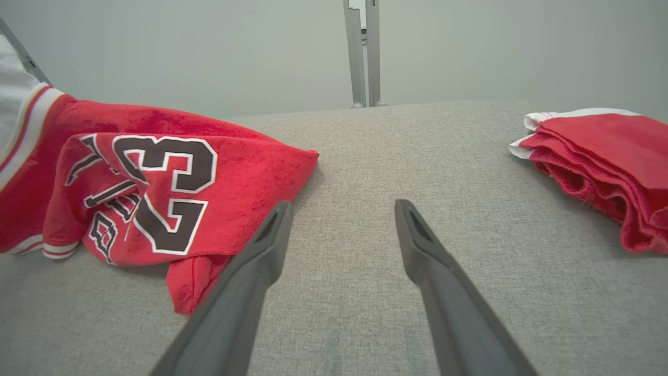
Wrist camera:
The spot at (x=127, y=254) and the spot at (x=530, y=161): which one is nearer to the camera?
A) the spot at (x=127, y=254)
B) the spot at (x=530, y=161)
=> A) the spot at (x=127, y=254)
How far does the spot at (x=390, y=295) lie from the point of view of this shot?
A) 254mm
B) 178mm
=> B) 178mm
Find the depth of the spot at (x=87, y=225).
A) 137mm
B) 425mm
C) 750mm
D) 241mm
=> D) 241mm
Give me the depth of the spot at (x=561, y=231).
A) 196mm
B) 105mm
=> A) 196mm
